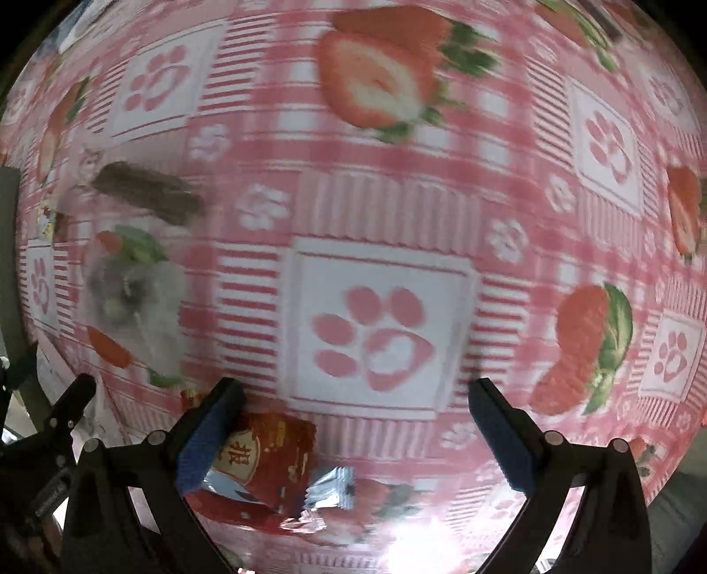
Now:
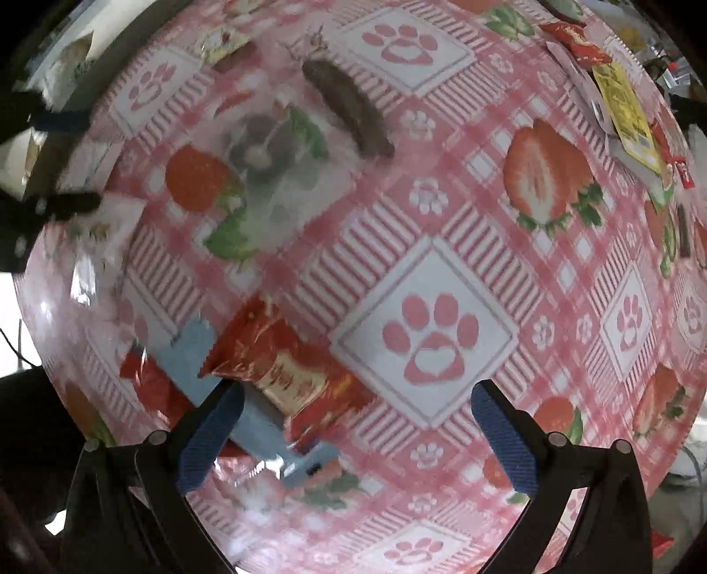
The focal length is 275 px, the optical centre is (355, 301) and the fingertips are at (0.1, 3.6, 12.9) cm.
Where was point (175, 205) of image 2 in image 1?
[116, 367]
